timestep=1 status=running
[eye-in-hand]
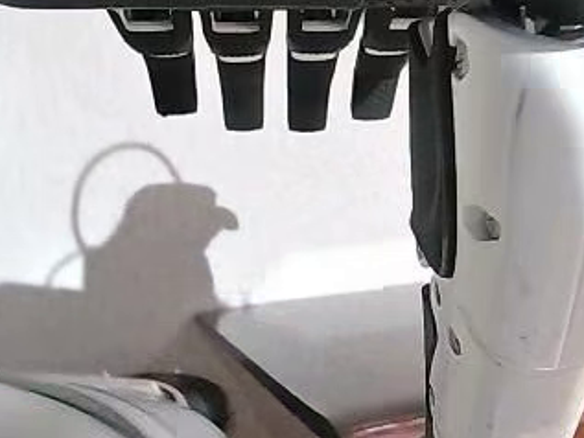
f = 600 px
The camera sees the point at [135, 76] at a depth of 58.8 centimeters.
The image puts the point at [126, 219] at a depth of 57.6 centimeters.
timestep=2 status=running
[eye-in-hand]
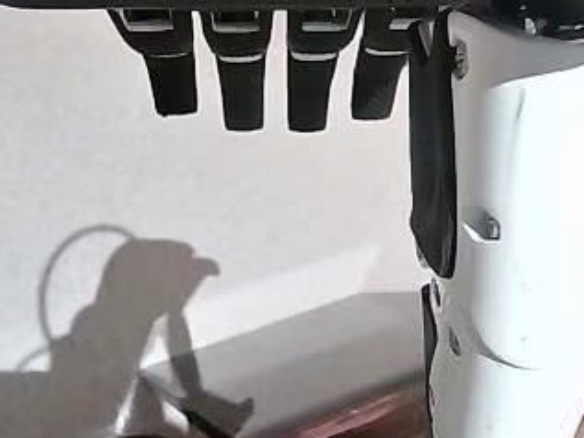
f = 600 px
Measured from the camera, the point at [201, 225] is 65.0 centimeters away.
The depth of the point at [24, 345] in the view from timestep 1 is 54.1 centimeters.
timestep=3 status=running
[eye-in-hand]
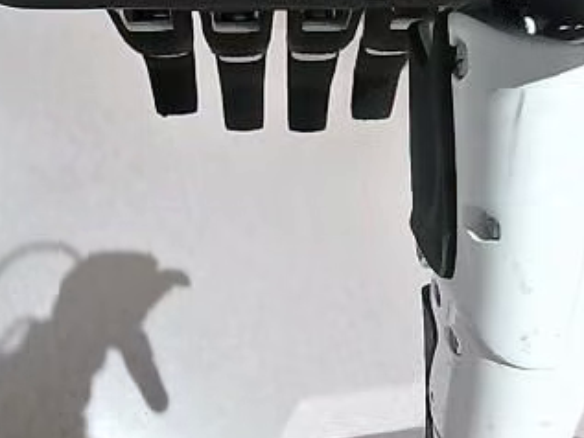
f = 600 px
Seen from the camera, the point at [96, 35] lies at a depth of 65.7 centimeters.
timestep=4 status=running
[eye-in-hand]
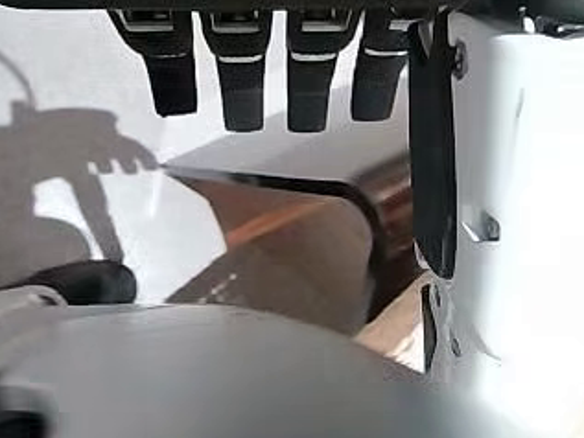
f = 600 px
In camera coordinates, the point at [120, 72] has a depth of 60.7 centimeters.
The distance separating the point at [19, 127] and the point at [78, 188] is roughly 8.1 centimeters.
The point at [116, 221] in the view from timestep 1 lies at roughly 57.4 centimeters from the camera.
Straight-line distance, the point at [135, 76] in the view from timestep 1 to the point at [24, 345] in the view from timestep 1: 27.2 centimeters.
